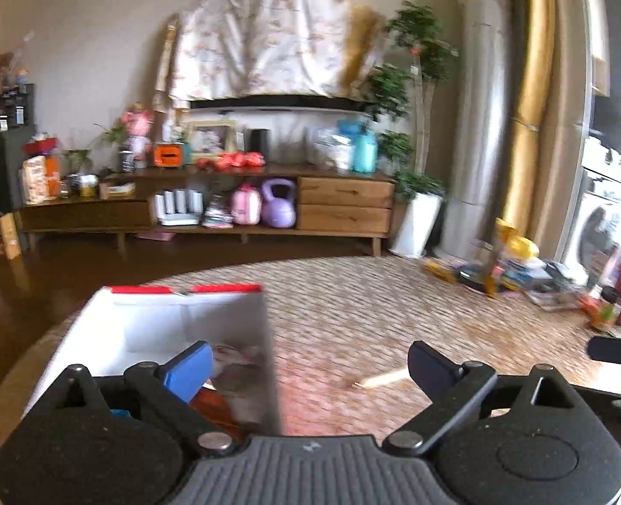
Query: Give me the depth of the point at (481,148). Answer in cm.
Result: approx. 151.1 centimetres
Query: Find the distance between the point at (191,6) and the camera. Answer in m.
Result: approx. 1.444 metres
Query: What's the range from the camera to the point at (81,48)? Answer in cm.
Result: approx. 146.1 centimetres
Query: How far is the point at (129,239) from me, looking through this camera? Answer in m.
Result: approx. 1.904 metres
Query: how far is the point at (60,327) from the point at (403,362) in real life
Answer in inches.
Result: approx. 21.2 inches
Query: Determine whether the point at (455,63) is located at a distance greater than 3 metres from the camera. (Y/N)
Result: N
